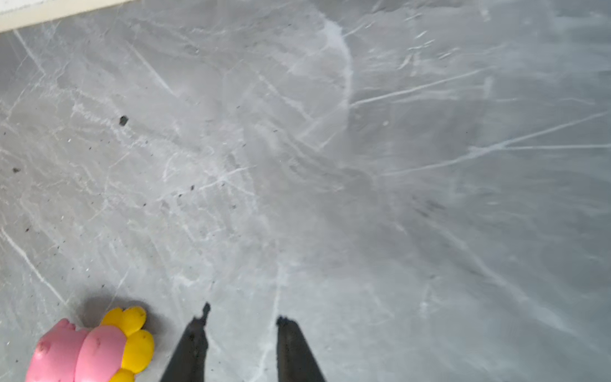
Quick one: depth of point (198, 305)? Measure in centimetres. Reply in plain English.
The picture puts point (198, 305) at a depth of 21.6 cm.

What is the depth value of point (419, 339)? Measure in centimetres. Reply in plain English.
Measured from the camera, point (419, 339) is 19.2 cm away.

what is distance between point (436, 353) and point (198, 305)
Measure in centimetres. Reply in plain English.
The distance from point (436, 353) to point (198, 305) is 11.9 cm.

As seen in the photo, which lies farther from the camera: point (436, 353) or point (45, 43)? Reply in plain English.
Ranking point (436, 353) and point (45, 43) by depth, the farther comes out as point (45, 43).

